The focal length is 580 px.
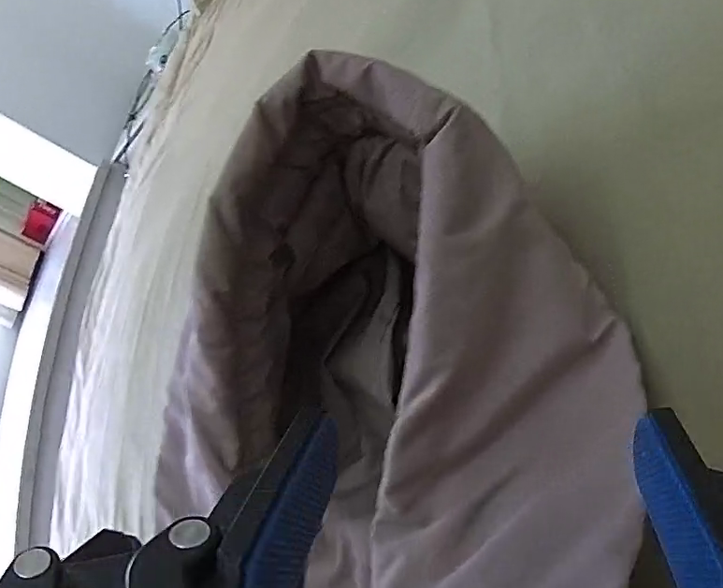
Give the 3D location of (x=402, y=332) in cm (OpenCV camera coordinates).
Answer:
(1.8, 1.7, 25.1)

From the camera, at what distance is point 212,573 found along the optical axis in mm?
76

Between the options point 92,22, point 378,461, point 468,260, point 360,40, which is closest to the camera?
point 468,260

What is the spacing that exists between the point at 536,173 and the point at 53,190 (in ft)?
8.195

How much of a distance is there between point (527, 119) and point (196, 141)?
20.34 inches

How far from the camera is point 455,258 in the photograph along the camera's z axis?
0.177 meters

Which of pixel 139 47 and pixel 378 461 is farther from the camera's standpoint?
pixel 139 47

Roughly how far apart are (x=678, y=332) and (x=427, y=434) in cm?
8.0

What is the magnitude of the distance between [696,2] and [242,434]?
0.868 ft

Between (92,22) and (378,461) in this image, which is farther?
(92,22)

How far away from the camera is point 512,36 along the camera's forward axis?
0.274 meters

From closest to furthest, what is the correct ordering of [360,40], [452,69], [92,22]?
[452,69], [360,40], [92,22]

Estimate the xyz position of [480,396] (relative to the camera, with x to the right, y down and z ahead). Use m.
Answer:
(0.034, 0.030, 0.167)

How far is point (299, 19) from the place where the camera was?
22.37 inches

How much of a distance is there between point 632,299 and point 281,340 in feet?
0.508

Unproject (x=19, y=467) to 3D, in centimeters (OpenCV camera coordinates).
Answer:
(-99.2, 47.3, 138.9)

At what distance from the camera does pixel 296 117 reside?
0.716 ft

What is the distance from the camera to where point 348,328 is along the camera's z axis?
0.281m

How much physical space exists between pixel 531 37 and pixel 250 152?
0.150 metres

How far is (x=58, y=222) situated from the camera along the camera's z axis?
242.0 centimetres

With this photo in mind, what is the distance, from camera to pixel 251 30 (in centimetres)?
71.5

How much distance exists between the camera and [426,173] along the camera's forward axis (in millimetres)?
185
